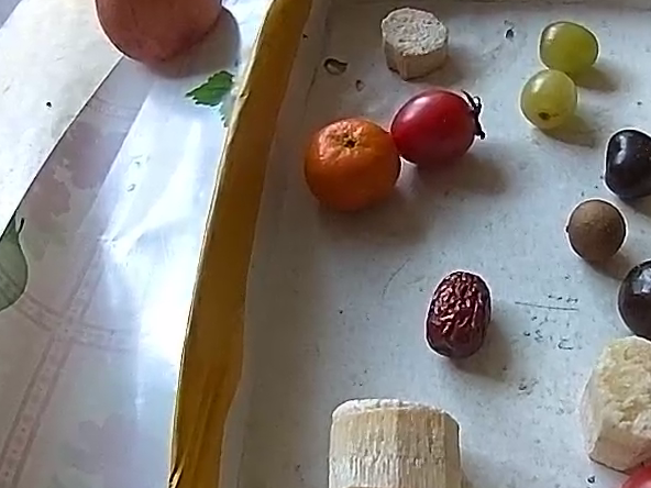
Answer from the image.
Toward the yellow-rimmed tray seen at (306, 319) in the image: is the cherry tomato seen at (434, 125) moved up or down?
down
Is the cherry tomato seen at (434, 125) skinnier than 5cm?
yes
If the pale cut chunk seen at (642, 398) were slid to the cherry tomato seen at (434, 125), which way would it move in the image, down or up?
up
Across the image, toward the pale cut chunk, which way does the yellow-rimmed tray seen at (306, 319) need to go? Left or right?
right
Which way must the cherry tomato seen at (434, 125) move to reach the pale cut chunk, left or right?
right
